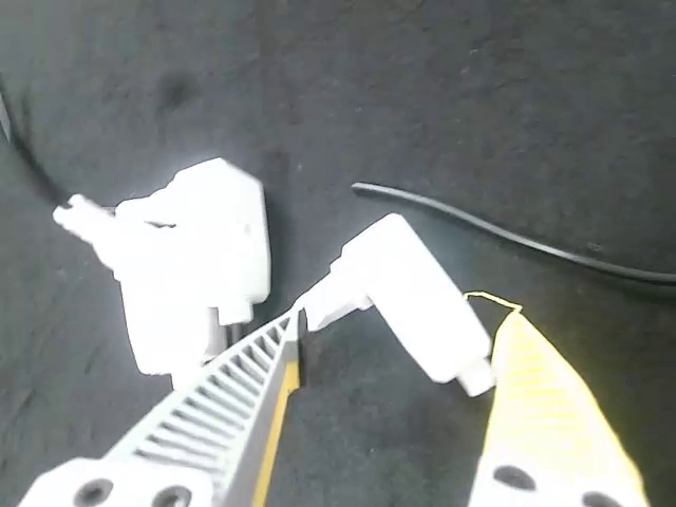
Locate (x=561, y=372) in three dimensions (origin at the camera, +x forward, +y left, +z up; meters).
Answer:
(0.101, -0.049, -0.026)

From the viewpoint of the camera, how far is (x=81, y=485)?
2.77 inches

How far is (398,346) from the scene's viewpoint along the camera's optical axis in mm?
161

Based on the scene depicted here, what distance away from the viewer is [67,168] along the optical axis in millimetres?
231

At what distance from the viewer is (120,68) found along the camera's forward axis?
23.9 cm

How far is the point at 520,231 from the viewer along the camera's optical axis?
161 mm

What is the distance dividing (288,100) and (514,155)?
95mm

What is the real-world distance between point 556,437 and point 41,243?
223 mm

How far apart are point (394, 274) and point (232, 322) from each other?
0.200ft

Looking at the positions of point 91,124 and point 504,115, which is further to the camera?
point 91,124

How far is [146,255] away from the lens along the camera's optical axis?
0.166 meters

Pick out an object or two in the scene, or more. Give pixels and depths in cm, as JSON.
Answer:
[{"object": "stubbed block", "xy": [195, 265], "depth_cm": 16.6}]

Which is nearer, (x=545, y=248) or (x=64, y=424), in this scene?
(x=545, y=248)

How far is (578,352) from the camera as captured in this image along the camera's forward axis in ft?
0.480

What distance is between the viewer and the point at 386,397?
15.8cm

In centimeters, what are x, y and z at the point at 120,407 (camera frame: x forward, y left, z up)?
(18.6, 7.9, -6.2)

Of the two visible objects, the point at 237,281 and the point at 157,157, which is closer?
the point at 237,281

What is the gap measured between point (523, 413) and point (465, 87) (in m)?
0.131
